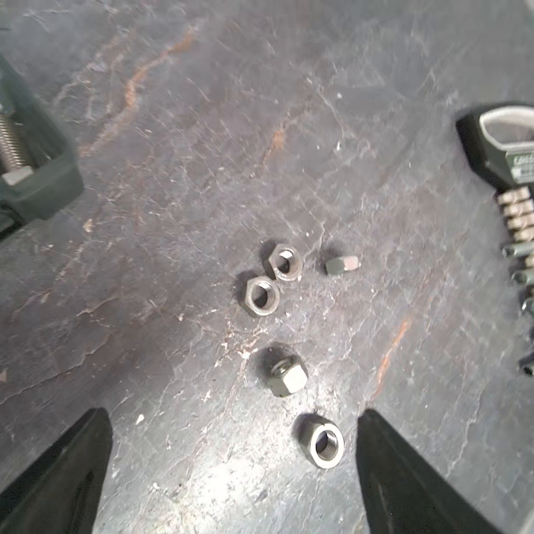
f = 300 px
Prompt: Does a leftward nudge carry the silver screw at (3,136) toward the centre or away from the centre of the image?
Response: Away from the centre

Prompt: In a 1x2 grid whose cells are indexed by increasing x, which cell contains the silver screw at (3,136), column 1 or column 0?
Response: Column 0

